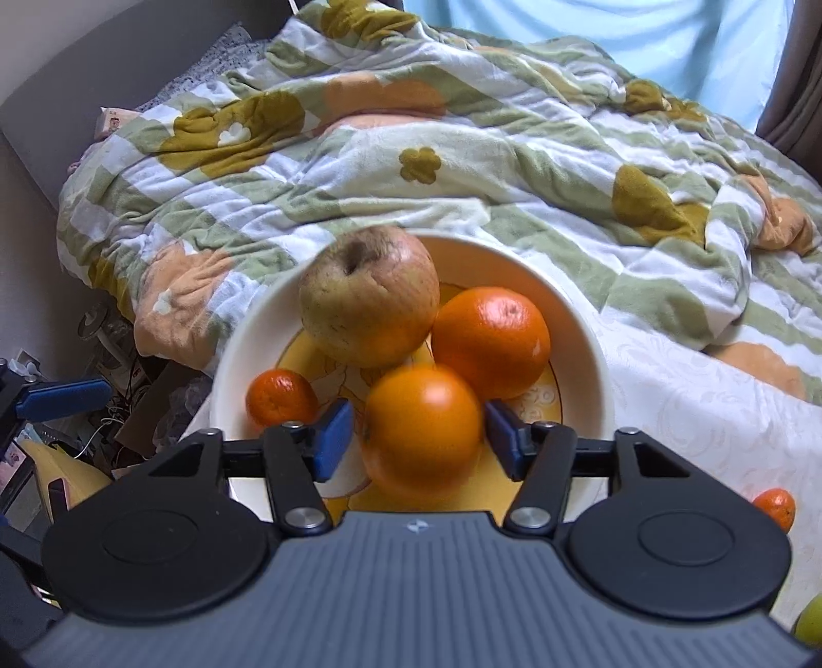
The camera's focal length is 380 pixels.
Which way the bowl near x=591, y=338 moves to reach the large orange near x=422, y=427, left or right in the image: left.
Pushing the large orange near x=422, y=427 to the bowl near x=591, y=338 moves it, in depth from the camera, farther
